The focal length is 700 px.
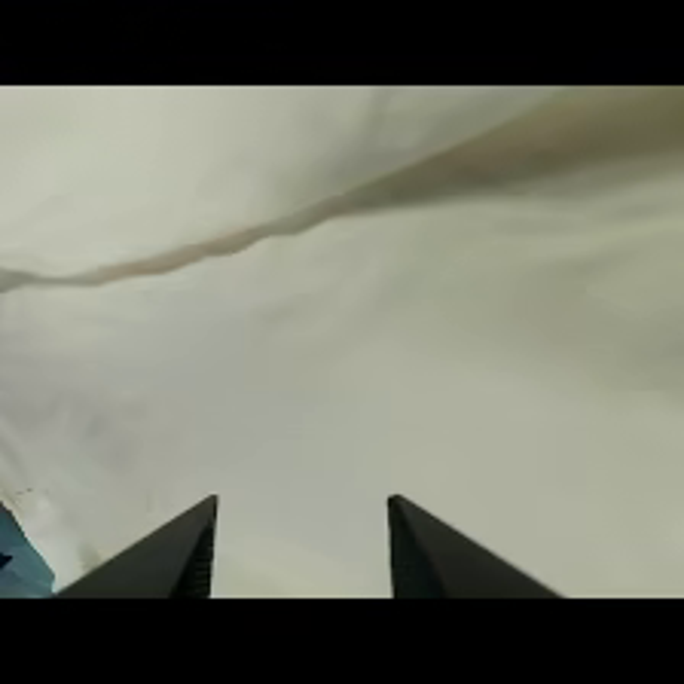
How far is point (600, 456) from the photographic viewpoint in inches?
8.01

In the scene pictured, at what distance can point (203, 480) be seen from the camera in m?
0.39

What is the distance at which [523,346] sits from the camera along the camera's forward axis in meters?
0.21

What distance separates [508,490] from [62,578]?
0.51m

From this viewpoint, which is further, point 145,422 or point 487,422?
point 145,422

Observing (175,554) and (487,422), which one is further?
(487,422)

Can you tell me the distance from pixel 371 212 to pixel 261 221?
0.195 feet

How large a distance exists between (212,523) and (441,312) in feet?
0.34

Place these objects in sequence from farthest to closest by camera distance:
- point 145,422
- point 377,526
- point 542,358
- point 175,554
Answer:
point 145,422, point 377,526, point 542,358, point 175,554

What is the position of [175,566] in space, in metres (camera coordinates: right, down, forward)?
(-0.025, 0.039, 0.146)

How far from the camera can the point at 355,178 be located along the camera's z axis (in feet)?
0.79

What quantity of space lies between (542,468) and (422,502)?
56 mm

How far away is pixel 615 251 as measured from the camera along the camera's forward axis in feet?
0.60

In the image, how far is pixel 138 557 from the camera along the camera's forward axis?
0.486ft

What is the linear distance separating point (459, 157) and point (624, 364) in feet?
0.25

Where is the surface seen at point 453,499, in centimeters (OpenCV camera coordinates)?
(5.6, 4.3, 25.1)

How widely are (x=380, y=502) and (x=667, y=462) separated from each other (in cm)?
11.6

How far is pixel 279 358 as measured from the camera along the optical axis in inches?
11.96

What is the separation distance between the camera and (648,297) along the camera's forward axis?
0.593 ft

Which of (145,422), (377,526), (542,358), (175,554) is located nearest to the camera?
(175,554)

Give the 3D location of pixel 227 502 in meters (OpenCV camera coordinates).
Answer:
(-0.037, 0.065, 0.373)

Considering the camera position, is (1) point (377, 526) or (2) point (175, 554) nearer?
(2) point (175, 554)

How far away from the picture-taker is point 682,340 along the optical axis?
0.18 metres
